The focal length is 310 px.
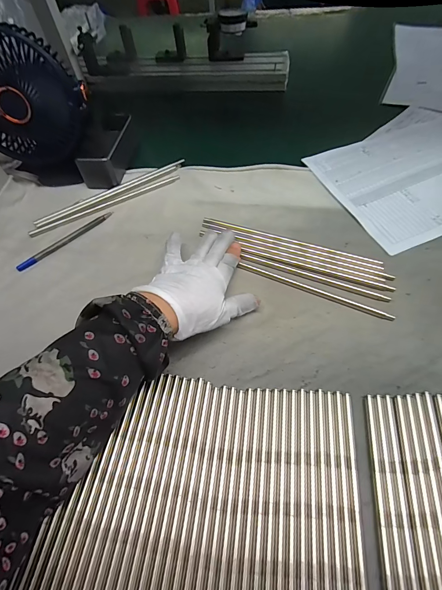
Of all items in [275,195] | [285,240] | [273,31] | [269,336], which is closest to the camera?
[269,336]

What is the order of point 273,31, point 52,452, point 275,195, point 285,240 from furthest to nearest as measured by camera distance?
point 273,31 → point 275,195 → point 285,240 → point 52,452

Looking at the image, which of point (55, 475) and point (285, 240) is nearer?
point (55, 475)

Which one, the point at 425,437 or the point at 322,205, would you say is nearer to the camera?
the point at 425,437

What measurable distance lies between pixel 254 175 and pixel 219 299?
246 mm

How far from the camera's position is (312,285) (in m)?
0.35

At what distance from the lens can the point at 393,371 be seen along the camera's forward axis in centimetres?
28.9

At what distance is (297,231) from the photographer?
0.40m

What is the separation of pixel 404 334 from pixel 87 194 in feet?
1.53

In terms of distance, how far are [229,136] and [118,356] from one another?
665 millimetres

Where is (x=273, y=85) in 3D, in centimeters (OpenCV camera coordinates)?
(10.3, -41.1, 60.5)

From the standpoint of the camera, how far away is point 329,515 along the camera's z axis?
0.23 meters

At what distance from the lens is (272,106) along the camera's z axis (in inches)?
27.96

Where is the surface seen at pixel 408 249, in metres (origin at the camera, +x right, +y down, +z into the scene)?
(0.223, -0.054, 0.369)

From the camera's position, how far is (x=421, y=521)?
225 millimetres

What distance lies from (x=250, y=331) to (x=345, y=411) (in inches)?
4.47

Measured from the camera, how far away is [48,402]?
0.20 meters

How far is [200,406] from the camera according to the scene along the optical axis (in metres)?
0.28

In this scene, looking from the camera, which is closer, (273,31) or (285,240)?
(285,240)

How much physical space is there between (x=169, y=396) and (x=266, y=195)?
30.2 cm

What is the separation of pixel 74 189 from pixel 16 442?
1.302 ft

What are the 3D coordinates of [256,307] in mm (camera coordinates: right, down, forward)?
(37, 13, 327)

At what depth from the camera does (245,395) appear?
0.28 meters
